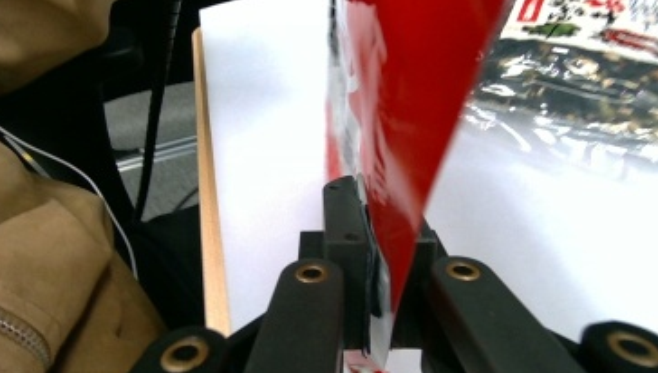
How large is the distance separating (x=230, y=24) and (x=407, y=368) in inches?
14.52

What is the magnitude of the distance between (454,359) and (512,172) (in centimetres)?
18.1

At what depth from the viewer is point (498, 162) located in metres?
0.23

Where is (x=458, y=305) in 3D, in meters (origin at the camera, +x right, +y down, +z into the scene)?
(0.020, 0.019, 0.062)

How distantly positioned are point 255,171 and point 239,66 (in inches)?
5.37

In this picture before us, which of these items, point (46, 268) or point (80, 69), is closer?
point (46, 268)

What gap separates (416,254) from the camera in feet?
0.26

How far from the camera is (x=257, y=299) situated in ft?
0.63

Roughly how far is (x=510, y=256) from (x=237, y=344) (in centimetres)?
16.4

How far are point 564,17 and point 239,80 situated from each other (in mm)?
252

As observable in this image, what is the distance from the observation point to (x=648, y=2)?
285mm

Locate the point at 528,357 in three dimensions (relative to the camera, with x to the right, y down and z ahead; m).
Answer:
(0.026, 0.022, 0.051)

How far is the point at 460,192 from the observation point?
0.717ft

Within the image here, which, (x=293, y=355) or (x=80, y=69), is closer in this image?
(x=293, y=355)

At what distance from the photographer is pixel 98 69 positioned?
329 millimetres

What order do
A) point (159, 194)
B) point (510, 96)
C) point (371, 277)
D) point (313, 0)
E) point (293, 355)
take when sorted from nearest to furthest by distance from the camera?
point (293, 355) < point (371, 277) < point (510, 96) < point (313, 0) < point (159, 194)

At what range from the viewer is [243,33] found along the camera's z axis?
38.6 centimetres

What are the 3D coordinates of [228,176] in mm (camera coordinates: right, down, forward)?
(-65, -7, 255)

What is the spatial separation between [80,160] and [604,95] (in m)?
0.41

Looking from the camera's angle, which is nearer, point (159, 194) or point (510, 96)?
point (510, 96)

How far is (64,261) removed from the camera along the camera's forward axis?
0.20 m

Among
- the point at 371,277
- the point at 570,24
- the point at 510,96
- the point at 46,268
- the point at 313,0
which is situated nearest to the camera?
the point at 371,277

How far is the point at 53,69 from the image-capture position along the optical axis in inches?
12.57
